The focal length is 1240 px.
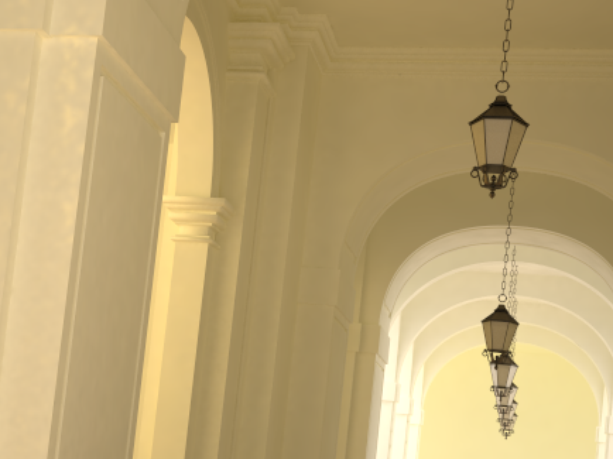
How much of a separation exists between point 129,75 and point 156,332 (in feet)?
21.1

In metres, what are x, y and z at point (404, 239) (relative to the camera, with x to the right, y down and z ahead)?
(1.46, 0.17, 19.15)

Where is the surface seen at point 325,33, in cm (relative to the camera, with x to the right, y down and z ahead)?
(19, -217, 1431)

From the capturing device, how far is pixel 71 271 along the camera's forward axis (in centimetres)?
610

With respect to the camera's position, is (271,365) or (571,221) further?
(571,221)

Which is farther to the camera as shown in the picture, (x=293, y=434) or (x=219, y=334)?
(x=293, y=434)

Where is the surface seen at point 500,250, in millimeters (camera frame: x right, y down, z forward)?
(3635, 440, 24162)

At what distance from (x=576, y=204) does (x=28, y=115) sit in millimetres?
13684

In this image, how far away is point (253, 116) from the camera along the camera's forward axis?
523 inches

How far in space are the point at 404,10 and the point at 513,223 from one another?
236 inches

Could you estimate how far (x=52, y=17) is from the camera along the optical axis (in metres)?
6.35

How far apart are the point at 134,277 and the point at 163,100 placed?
107 cm

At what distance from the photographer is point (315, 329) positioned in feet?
47.5

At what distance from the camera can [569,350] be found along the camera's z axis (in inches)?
1373

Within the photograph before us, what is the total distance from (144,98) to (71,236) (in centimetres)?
130

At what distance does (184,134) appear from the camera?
12731 millimetres

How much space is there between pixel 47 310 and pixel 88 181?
718mm

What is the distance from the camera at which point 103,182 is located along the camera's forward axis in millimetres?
6510

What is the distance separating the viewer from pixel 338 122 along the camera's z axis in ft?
49.1

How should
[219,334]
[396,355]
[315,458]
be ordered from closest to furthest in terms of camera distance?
[219,334], [315,458], [396,355]

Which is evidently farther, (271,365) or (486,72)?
(486,72)

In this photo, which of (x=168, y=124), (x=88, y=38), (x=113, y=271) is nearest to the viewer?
(x=88, y=38)

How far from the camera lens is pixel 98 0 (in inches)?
249
